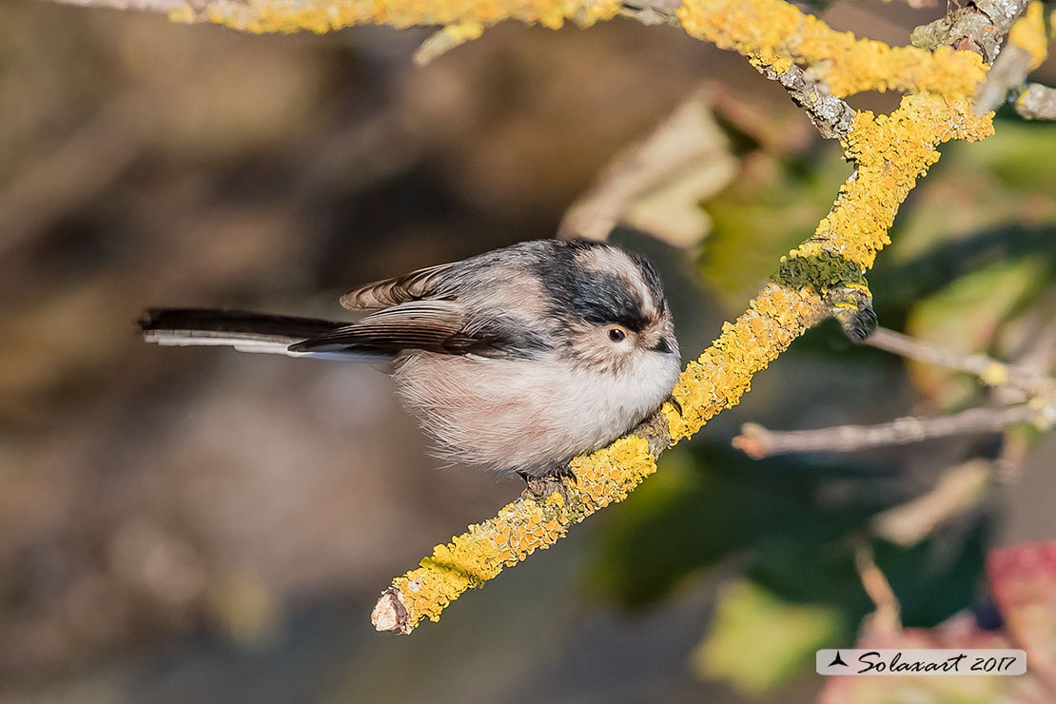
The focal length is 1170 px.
Along the camera's viewing axis, point column 969, row 25 is 237 mm out.
From the viewpoint of this photo, the bird is 278 mm away.
The camera depth at the bare twig at column 879, row 433 is 268 mm.
The bare twig at column 879, row 433 lies at a distance from the bird at column 492, row 349 of about 92 mm.
The image puts point column 965, row 396 at a depth of 291 mm.
From the viewpoint of this photo, point column 608, row 373 is 264 mm away.
Point column 452, row 577 sits 228 mm from the camera.
